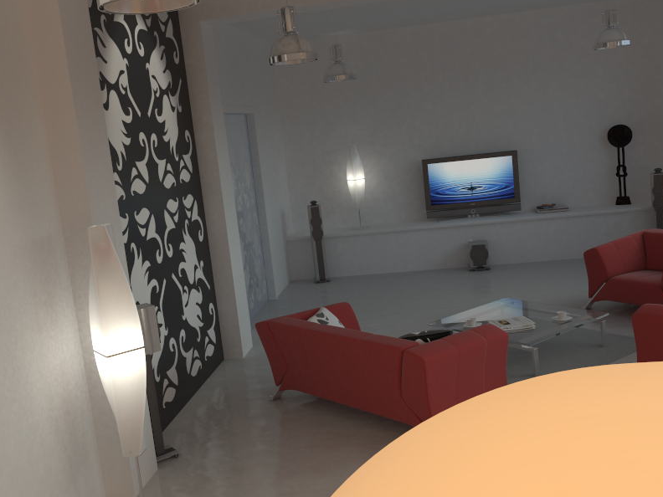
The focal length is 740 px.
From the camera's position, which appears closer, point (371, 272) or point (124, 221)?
point (124, 221)

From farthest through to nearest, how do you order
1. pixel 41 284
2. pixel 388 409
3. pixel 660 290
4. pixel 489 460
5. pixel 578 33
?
pixel 578 33, pixel 660 290, pixel 388 409, pixel 41 284, pixel 489 460

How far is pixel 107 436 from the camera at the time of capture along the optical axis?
4653mm

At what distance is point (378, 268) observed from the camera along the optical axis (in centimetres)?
1087

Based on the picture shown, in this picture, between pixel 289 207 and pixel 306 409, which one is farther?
pixel 289 207

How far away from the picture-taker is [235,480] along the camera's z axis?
4802mm

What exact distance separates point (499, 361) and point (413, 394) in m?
0.78

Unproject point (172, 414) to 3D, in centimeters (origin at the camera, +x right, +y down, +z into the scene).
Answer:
(-128, 134, 598)

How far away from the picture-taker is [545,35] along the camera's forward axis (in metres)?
10.6

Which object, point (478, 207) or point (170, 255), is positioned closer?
point (170, 255)

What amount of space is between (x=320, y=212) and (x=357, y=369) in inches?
217

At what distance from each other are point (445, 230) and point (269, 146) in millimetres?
2774

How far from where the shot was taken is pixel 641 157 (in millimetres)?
10712

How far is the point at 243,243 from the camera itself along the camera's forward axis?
890cm

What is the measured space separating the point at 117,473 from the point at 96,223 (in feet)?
5.22

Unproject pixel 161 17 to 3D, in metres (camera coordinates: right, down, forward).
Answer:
(-1.49, -2.02, 6.46)

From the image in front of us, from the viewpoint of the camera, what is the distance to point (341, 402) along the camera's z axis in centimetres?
550

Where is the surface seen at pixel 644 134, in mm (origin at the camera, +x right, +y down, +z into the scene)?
(4438, -1624, 10646)

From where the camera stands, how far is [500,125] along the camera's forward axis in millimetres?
10880

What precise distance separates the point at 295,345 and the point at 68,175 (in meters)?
2.16

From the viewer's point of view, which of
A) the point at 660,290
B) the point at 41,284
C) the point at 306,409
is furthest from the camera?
the point at 660,290

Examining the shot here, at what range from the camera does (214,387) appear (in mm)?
6643

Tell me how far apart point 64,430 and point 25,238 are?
115 centimetres
